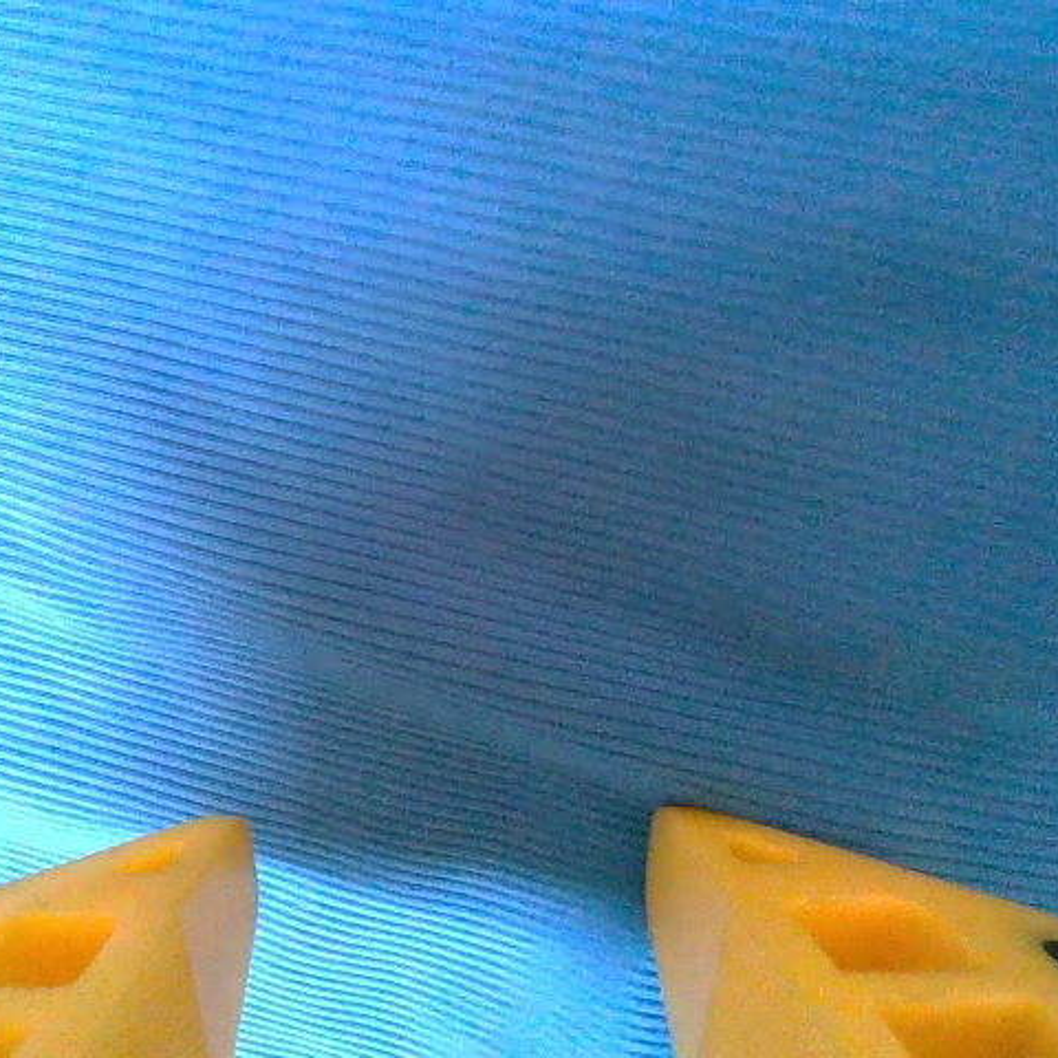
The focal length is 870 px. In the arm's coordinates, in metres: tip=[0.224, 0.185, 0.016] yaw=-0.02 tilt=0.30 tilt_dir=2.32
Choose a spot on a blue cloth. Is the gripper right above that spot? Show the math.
Blue cloth: pixel (441, 439)
Spot straight below the gripper: (460, 823)
Error right in the picture: about -0.001 m
Error up in the picture: about 0.045 m
Picture right, in the arm's axes = (cos(yaw), sin(yaw)) = (cos(-0.02), sin(-0.02)) = (1.000, -0.020)
Picture up, in the arm's axes = (-sin(yaw), cos(yaw)) = (0.020, 1.000)
Move = error right * picture right + error up * picture up = -0.001 * (1.000, -0.020) + 0.045 * (0.020, 1.000) = (0.000, 0.045) m
New position = tip + move = (0.224, 0.185) + (0.000, 0.045) = (0.224, 0.230) m
Length of the move = sqrt(0.000^2 + 0.045^2) = 0.045 m
Lined up (within 0.02 m)? 0.045 >= 0.02, so no
